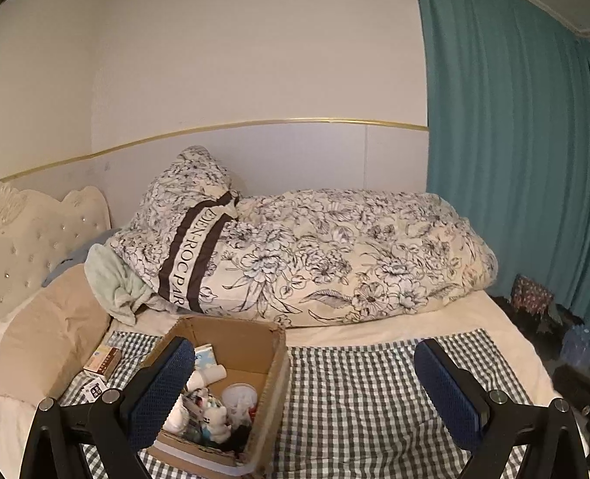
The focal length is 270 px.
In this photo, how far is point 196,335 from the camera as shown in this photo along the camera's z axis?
52.7 cm

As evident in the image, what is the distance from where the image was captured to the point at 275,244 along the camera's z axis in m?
0.736

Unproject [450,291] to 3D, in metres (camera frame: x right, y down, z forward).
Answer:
(0.465, 0.146, 0.697)

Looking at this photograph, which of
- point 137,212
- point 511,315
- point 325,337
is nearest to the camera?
point 325,337

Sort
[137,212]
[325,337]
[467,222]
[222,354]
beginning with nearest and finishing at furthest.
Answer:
[222,354] → [325,337] → [467,222] → [137,212]

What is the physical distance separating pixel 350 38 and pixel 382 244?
3.524 feet

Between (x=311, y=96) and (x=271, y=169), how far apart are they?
0.429 metres

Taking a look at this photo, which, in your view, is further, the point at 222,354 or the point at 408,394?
the point at 222,354

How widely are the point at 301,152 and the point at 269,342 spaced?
102.7 cm

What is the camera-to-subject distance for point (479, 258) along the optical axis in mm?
753

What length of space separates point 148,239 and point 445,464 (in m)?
0.955

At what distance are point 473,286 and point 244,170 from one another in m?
1.164

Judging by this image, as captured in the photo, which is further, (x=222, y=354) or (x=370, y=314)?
(x=370, y=314)

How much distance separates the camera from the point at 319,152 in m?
1.288

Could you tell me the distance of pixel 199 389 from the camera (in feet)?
1.449

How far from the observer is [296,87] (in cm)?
119.1

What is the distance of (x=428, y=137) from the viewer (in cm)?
119.1

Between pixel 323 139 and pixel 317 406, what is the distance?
1.163m

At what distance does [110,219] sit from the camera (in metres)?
1.531

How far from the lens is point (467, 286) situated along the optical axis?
2.314ft

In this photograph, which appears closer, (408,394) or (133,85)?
(408,394)

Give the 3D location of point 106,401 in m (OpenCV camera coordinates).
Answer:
(-0.063, 0.051, 0.059)

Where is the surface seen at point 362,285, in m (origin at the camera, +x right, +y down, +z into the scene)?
(0.178, 0.121, 0.684)
